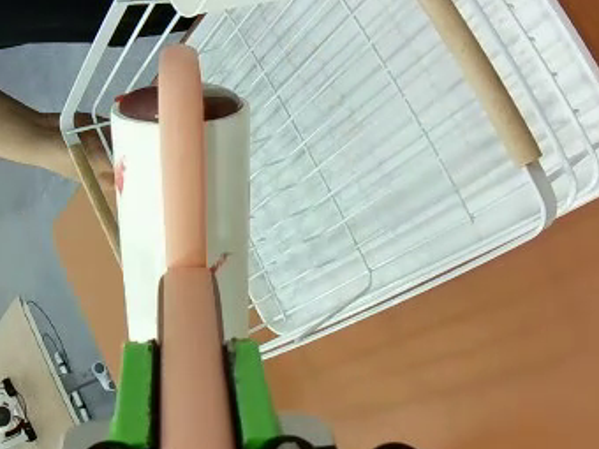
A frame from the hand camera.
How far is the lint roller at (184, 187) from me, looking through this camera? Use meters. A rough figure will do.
about 0.17 m
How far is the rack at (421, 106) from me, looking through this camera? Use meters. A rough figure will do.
about 0.48 m
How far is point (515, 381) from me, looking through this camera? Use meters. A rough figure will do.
about 0.48 m
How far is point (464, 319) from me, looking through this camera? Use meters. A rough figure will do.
about 0.51 m
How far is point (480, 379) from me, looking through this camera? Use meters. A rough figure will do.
about 0.51 m
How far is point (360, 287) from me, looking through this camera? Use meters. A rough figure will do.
about 0.58 m
